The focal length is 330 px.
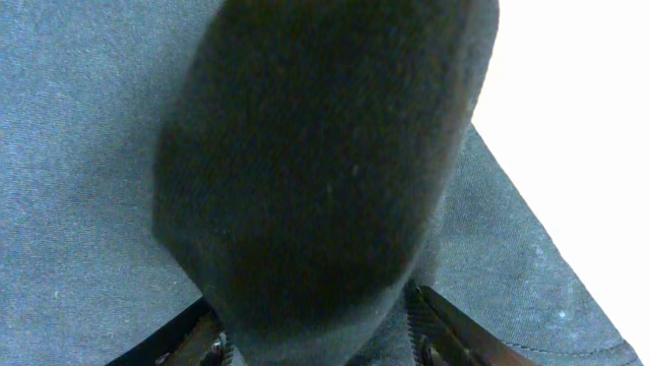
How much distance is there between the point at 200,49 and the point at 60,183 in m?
0.06

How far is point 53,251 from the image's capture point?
99 mm

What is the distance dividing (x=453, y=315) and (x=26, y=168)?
0.395ft

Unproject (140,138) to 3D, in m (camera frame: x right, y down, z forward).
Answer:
(-0.054, -0.013, 0.097)

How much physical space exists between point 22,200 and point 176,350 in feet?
0.25

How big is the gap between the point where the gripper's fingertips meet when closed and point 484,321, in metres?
0.06

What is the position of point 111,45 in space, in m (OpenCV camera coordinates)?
(-0.058, -0.037, 0.090)

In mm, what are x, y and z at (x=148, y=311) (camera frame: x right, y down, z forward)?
(-56, 42, 106)

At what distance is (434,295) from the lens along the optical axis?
83 mm

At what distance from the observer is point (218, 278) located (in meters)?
0.10

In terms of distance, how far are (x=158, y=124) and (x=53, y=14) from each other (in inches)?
1.46

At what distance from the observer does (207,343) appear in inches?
2.87

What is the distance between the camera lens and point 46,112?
0.09 metres

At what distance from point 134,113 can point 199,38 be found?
0.03 metres

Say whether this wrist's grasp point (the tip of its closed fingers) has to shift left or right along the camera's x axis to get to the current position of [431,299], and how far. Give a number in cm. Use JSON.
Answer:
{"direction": "right", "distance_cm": 2.7}

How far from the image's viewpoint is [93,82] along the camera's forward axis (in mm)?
91

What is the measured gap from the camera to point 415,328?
0.293 feet

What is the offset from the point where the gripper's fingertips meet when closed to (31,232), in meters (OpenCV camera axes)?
(-0.087, -0.020, 0.003)

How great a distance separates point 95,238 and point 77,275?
14mm

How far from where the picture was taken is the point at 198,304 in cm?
7.6

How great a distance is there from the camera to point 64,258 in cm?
10.0
